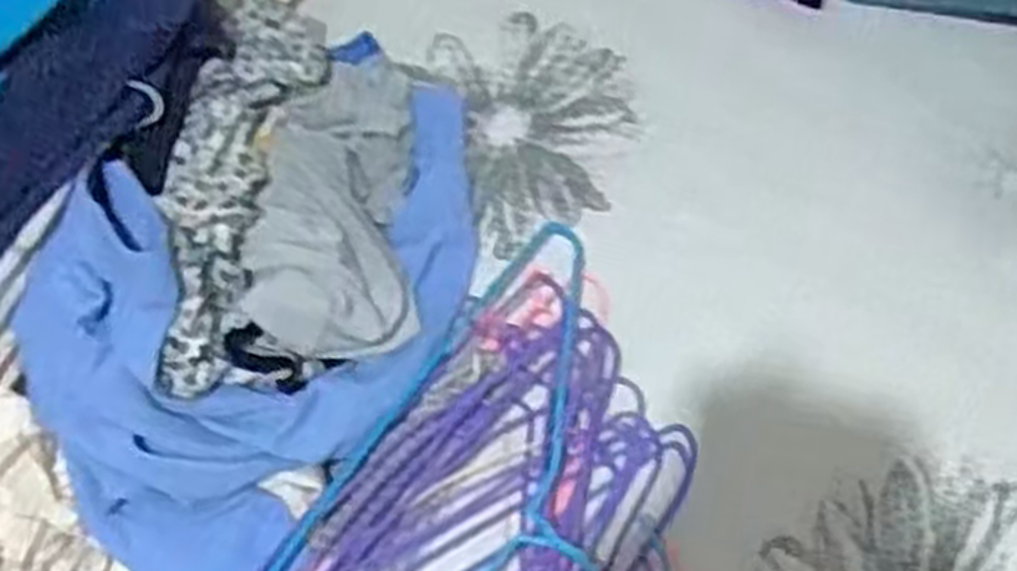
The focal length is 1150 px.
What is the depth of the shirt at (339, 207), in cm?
83.5
